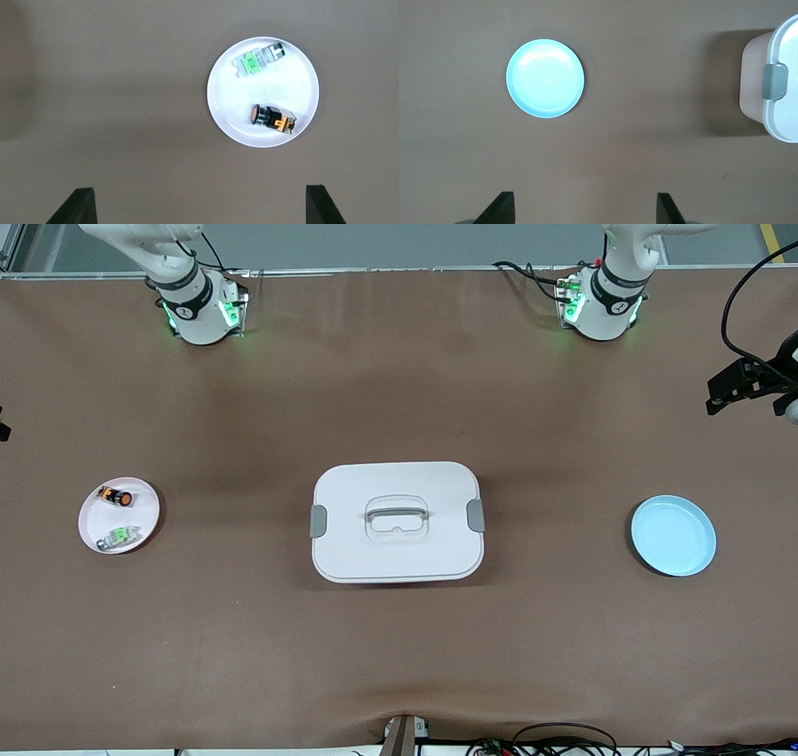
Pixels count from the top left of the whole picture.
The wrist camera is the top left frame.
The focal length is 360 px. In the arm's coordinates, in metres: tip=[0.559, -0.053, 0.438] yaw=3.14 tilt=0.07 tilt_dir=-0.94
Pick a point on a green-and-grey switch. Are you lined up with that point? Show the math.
Green-and-grey switch: at (258, 61)
Where the gripper would land: (225, 82)
Offset right in the picture ≈ 0.053 m
Offset up in the picture ≈ 0.037 m
Picture right, in the arm's axes = (cos(yaw), sin(yaw)) = (cos(3.14), sin(3.14)) = (-1.000, 0.002)
Picture up, in the arm's axes = (-sin(yaw), cos(yaw)) = (-0.002, -1.000)
Move = offset right × picture right + offset up × picture up = 0.053 × (-1.000, 0.002) + 0.037 × (-0.002, -1.000) = (-0.053, -0.037) m
Target = tip + move = (0.559, -0.053) + (-0.053, -0.037) = (0.506, -0.090) m
Length of the move = √((-0.053)² + (-0.037)²) = 0.065 m
Lined up (within 0.02 m)? 0.065 ≥ 0.02, so no
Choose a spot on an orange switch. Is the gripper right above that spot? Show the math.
Orange switch: at (275, 118)
Where the gripper would land: (225, 82)
Offset right in the picture ≈ 0.079 m
Offset up in the picture ≈ -0.055 m
Picture right, in the arm's axes = (cos(yaw), sin(yaw)) = (cos(3.14), sin(3.14)) = (-1.000, 0.002)
Picture up, in the arm's axes = (-sin(yaw), cos(yaw)) = (-0.002, -1.000)
Move = offset right × picture right + offset up × picture up = 0.079 × (-1.000, 0.002) + (-0.055) × (-0.002, -1.000) = (-0.079, 0.055) m
Target = tip + move = (0.559, -0.053) + (-0.079, 0.055) = (0.480, 0.002) m
Length of the move = √((-0.079)² + 0.055²) = 0.096 m
Lined up (within 0.02 m)? 0.096 ≥ 0.02, so no
